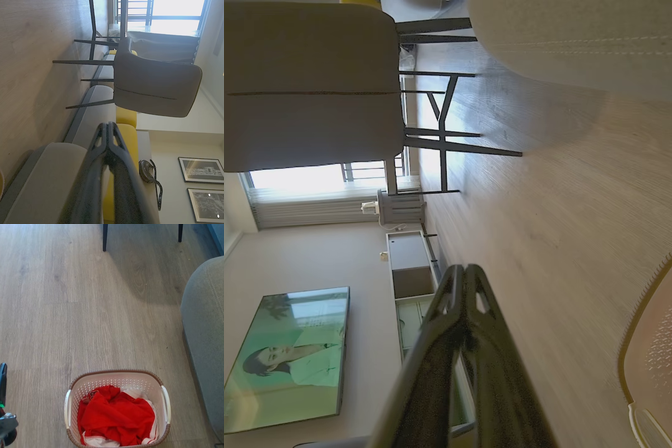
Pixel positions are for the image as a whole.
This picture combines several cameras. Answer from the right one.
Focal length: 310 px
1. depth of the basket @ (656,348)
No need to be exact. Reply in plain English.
From the viewpoint of this photo, the basket @ (656,348) is 0.40 m away.
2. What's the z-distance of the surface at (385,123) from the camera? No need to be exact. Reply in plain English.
The distance from the camera to the surface at (385,123) comes out to 0.92 m.
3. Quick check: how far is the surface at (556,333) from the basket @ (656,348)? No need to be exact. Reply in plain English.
Measured in 3D, the distance from the surface at (556,333) to the basket @ (656,348) is 0.58 m.
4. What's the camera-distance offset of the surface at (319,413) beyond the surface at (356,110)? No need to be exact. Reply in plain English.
The range offset of the surface at (319,413) beyond the surface at (356,110) is 1.01 m.
